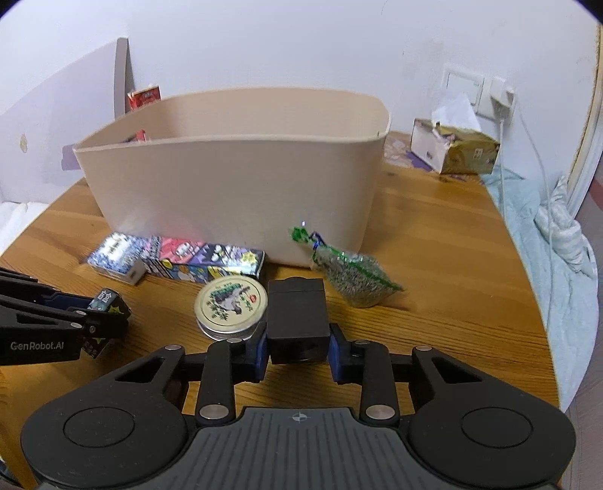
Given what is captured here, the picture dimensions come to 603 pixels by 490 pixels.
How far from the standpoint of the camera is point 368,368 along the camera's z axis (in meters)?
0.079

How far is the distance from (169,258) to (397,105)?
534 mm

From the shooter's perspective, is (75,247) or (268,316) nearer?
(268,316)

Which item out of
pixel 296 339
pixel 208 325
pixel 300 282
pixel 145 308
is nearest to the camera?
pixel 296 339

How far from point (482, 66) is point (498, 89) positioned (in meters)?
0.065

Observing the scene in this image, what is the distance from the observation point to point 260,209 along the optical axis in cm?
19.0

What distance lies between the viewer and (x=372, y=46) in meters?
0.422

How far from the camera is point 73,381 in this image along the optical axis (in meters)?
0.154

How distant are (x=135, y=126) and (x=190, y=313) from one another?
0.855 ft

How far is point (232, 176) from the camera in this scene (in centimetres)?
17.1

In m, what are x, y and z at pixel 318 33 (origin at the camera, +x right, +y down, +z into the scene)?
(0.034, -0.473, 0.427)

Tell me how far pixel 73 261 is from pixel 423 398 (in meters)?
0.358

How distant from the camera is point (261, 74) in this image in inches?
20.36

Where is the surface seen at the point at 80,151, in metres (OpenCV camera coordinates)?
(-0.198, -0.103, 0.178)

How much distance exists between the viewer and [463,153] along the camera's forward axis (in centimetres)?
36.7

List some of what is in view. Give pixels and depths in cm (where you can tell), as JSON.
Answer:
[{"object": "round tin", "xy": [231, 305], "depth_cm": 18.9}, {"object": "green mesh pouch", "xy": [354, 279]}, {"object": "torn tissue box", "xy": [452, 151], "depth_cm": 36.2}, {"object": "bin", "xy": [234, 196], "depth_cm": 18.4}, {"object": "Hello Kitty box", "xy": [107, 302], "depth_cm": 17.0}]

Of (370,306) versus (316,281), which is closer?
(316,281)

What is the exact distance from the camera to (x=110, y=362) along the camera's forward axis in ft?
0.562
